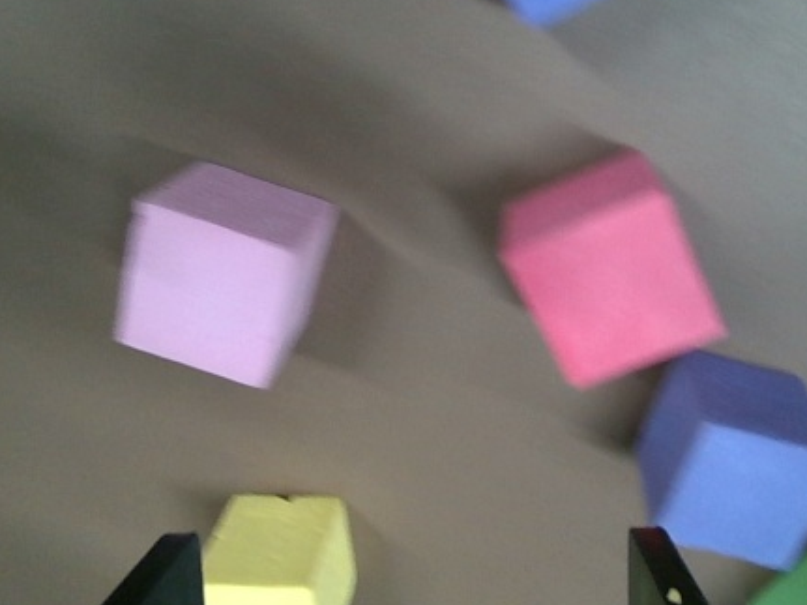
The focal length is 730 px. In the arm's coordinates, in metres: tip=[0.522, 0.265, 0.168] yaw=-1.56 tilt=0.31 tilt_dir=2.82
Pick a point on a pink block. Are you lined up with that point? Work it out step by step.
Pink block: at (596, 253)
Where the gripper would land: (476, 258)
Gap right in the image ≈ 0.046 m
Gap up in the image ≈ 0.026 m
Image right, in the arm's axes = (cos(yaw), sin(yaw)) = (cos(-1.56), sin(-1.56)) = (0.011, -1.000)
Image up, in the arm's axes = (-sin(yaw), cos(yaw)) = (1.000, 0.011)
Move = gap right * image right + gap up * image up = 0.046 * (0.011, -1.000) + 0.026 * (1.000, 0.011) = (0.027, -0.046) m
Target = tip + move = (0.522, 0.265) + (0.027, -0.046) = (0.549, 0.219) m
Length of the move = sqrt(0.027^2 + (-0.046)^2) = 0.053 m
Lined up (within 0.02 m)? 0.053 >= 0.02, so no
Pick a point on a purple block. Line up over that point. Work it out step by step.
Purple block: at (746, 467)
Where the gripper would land: (476, 258)
Gap right in the image ≈ 0.111 m
Gap up in the image ≈ -0.063 m
Image right, in the arm's axes = (cos(yaw), sin(yaw)) = (cos(-1.56), sin(-1.56)) = (0.011, -1.000)
Image up, in the arm's axes = (-sin(yaw), cos(yaw)) = (1.000, 0.011)
Move = gap right * image right + gap up * image up = 0.111 * (0.011, -1.000) + (-0.063) * (1.000, 0.011) = (-0.062, -0.112) m
Target = tip + move = (0.522, 0.265) + (-0.062, -0.112) = (0.460, 0.153) m
Length of the move = sqrt((-0.062)^2 + (-0.112)^2) = 0.128 m
Lined up to begin with (within 0.02 m)? 0.128 >= 0.02, so no
